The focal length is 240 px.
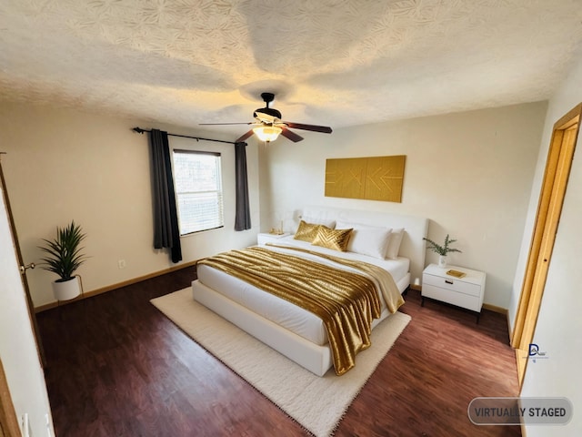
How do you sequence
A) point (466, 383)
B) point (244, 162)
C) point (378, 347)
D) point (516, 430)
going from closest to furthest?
1. point (516, 430)
2. point (466, 383)
3. point (378, 347)
4. point (244, 162)

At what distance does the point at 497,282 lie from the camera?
113 inches

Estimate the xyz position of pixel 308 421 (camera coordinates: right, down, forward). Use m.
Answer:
(0.12, 1.34, 1.61)

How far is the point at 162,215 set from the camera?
146 inches

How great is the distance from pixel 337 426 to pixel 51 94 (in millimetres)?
3713

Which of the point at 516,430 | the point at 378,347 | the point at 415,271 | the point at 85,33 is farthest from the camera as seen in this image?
the point at 415,271

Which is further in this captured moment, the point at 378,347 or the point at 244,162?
the point at 244,162

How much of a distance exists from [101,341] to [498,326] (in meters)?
4.10

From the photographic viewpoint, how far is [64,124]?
2881 mm

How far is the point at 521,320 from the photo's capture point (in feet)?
7.14

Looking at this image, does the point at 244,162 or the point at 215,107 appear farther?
the point at 244,162

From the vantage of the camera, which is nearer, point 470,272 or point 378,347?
point 378,347

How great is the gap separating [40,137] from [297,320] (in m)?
3.46

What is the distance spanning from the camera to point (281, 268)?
2.73 m

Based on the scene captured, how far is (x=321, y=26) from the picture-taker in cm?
131

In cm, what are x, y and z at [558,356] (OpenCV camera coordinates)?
(132, 68, 120)

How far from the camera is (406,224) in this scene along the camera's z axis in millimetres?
3326

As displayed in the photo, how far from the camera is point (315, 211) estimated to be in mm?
4148

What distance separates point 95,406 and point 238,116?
311 cm

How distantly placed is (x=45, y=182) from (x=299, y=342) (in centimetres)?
336

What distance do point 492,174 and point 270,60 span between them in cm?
273

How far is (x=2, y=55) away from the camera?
1574mm

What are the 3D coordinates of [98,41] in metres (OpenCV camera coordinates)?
(-1.13, -1.04, 1.42)
